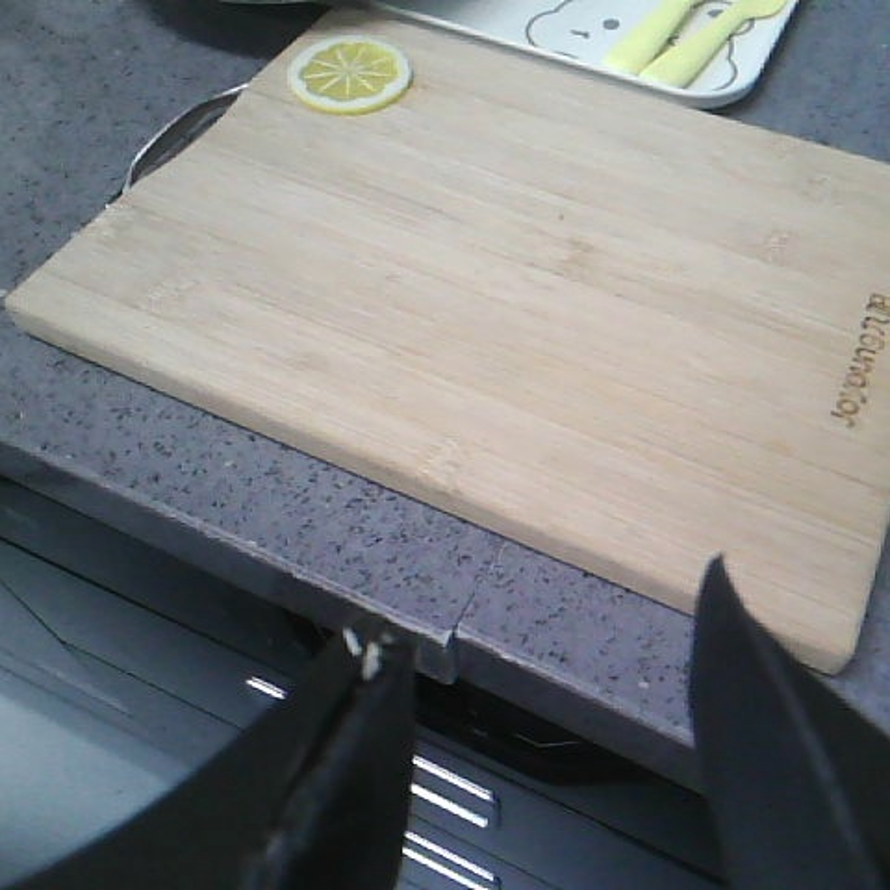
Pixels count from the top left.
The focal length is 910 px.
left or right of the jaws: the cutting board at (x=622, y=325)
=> The cutting board? right.
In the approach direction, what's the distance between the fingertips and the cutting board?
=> It's 24.1 centimeters.
